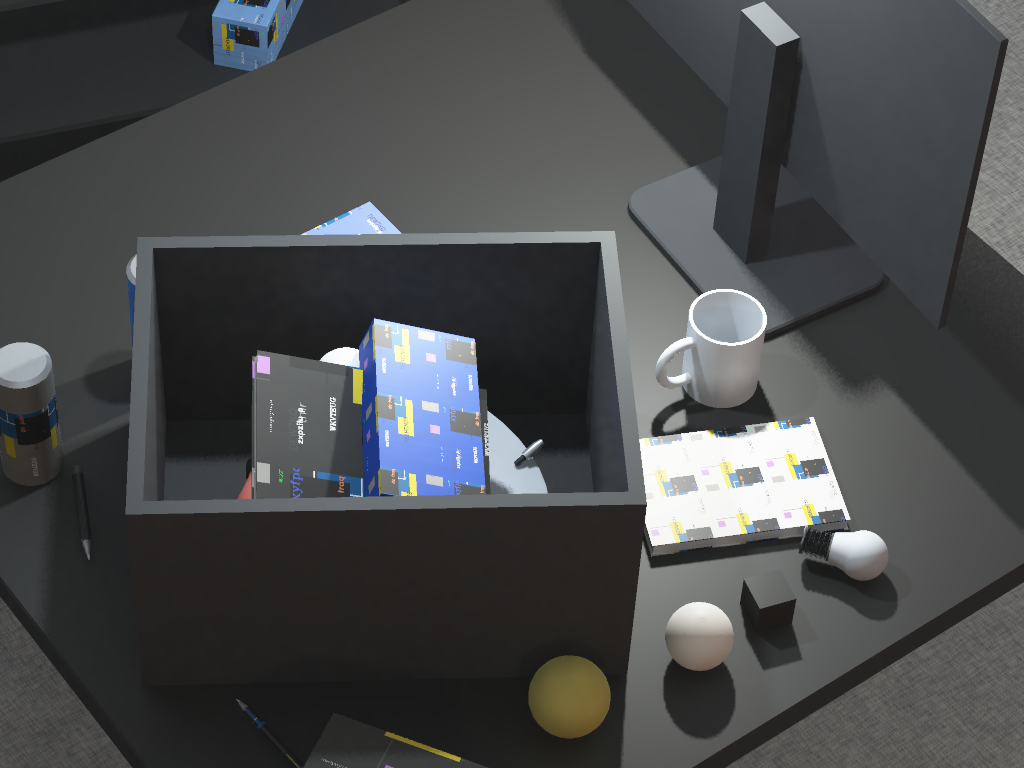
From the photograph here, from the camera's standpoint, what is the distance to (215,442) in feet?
8.163

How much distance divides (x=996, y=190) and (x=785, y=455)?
52.78 inches

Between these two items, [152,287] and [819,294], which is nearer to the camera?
[152,287]

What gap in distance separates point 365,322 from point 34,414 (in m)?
0.291

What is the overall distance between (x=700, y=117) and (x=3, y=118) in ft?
2.796

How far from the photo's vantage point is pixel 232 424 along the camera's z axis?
8.212 ft

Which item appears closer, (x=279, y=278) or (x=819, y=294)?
(x=279, y=278)

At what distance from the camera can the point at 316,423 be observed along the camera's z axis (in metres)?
2.264

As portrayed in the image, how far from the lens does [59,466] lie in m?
2.451

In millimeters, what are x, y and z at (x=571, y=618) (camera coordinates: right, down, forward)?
(48, 190, 2278)

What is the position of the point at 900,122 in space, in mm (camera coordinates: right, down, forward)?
(327, -220, 2373)

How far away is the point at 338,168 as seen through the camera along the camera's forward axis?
2734 mm

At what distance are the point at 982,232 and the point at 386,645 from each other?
161.0cm

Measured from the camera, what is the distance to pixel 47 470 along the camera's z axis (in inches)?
95.97

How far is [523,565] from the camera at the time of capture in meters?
2.224

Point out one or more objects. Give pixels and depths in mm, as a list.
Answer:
- can (28, 415): 2378 mm
- ball (699, 636): 2304 mm

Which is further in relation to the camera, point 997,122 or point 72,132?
point 997,122

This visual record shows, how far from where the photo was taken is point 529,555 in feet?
7.266
